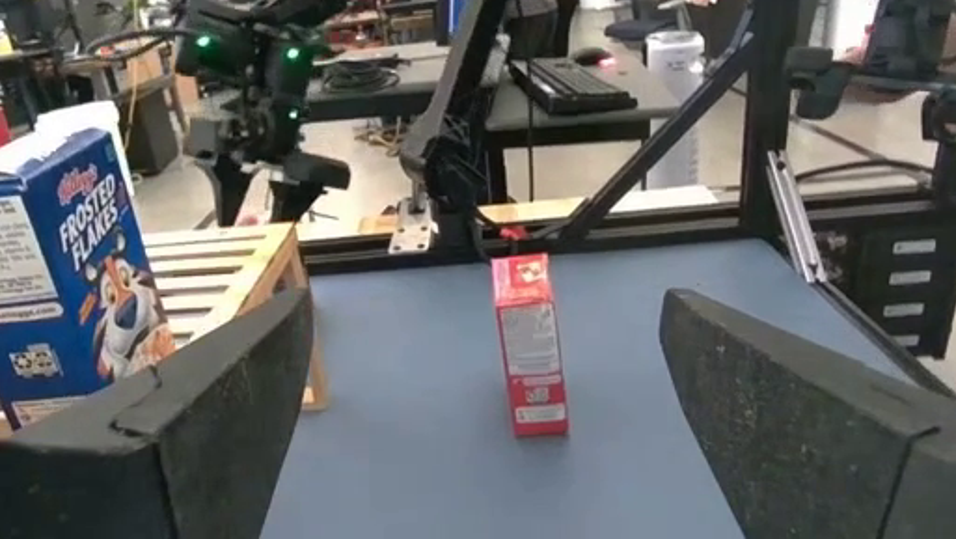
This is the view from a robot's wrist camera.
### What planar nudge makes the fingers point straight at the red box seen at (x=526, y=316)?
(1) right 5.2 centimetres, then down 15.4 centimetres (2) left 5.2 centimetres, then up 15.4 centimetres (3) right 5.2 centimetres, then up 15.4 centimetres (4) left 5.2 centimetres, then down 15.4 centimetres
(1)

### How far must the jaws travel forward to reach the level of the blue cereal box seen at (x=25, y=211)?
(1) 10.2 centimetres (2) 17.2 centimetres
(1)

### What distance along the pointing axis separates the jaws from the red box seen at (x=526, y=316)?
(1) 26.6 centimetres (2) 14.3 centimetres (3) 49.8 centimetres
(1)

### how far sideways is the blue cereal box seen at (x=25, y=211) from the tool tip
(1) right 15.5 centimetres (2) left 15.5 centimetres
(2)

